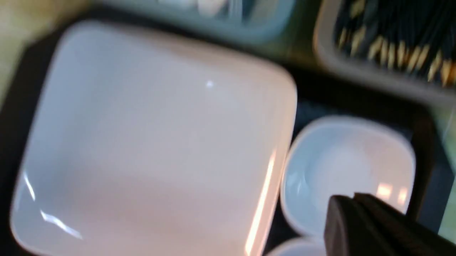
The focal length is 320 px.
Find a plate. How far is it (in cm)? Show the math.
Position in the image: (153, 142)
Endpoints: (31, 128), (278, 185)
Size in the image = sqrt((278 - 31)**2 + (185 - 128)**2) = 253 px
Actual size ~ 24.2 cm
Depth = focal length * actual size / size in the image = 320 * 24.2 / 253 = 30.6 cm
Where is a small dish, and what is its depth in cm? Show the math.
Position in the image: (342, 160)
Endpoints: (285, 170), (412, 187)
Size in the image = sqrt((412 - 285)**2 + (187 - 170)**2) = 128 px
Actual size ~ 11.9 cm
Depth = focal length * actual size / size in the image = 320 * 11.9 / 128 = 29.8 cm
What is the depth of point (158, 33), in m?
0.311
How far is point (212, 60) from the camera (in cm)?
31.1
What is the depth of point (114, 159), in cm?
31.4
